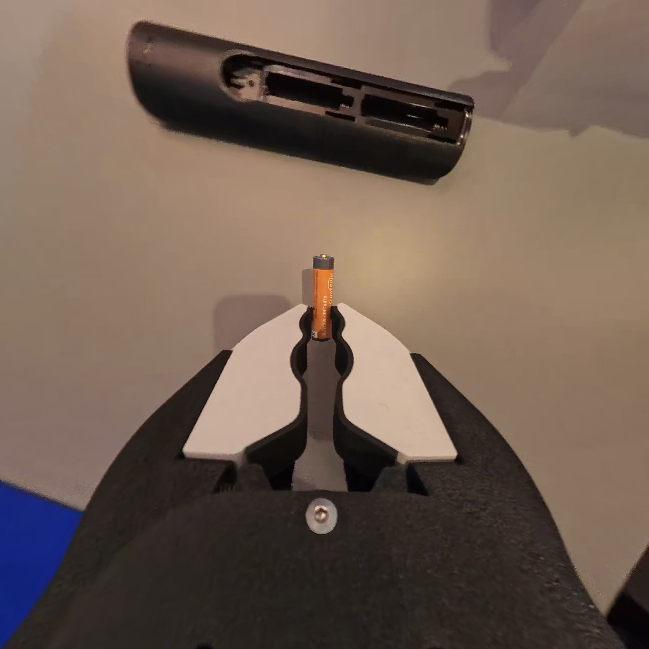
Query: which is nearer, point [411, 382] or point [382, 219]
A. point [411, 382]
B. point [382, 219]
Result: A.
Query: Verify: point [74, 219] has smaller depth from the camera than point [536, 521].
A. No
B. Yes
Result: A.
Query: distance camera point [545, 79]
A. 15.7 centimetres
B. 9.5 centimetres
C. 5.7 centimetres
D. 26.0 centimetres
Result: A.
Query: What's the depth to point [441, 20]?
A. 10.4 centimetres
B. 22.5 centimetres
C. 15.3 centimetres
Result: C.
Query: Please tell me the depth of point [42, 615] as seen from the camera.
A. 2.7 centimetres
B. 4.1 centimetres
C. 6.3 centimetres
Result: B.
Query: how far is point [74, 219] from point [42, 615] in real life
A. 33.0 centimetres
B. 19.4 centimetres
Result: B.
